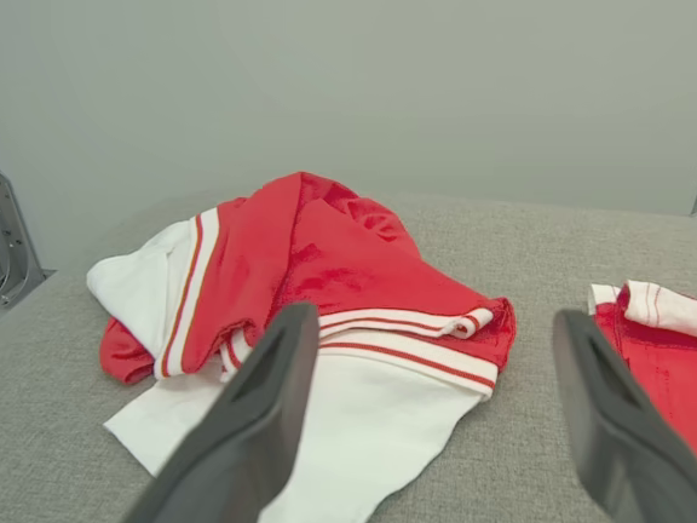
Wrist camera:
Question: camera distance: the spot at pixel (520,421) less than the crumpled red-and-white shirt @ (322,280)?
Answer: Yes

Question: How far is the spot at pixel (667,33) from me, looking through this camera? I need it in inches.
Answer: Its depth is about 24.6 in.

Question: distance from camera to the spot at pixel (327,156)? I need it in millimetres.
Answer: It's about 758 mm away.

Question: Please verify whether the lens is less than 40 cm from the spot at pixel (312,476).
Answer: Yes

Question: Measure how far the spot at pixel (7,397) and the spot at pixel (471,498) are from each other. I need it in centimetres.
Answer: 22.5 cm

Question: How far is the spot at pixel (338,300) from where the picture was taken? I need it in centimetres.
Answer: 29.2 cm.

